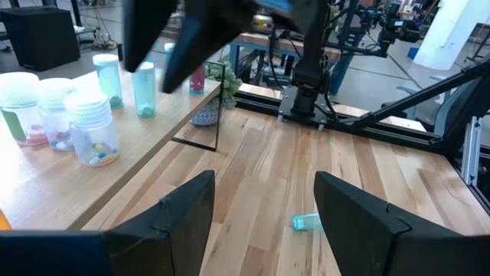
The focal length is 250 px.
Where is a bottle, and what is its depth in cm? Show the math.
Location: (17, 81)
Endpoints: (16, 72), (26, 145)
Size in the image = √((26 - 16)² + (145 - 72)²) = 74 px
True size ≈ 6.6 cm
Depth = focal length · true size / size in the image = 250 · 6.6 / 74 = 22.3 cm
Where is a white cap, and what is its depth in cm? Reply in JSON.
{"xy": [102, 60], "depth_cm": 28.2}
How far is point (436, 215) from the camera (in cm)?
43.3
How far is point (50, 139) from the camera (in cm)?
22.9
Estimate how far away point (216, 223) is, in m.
0.363
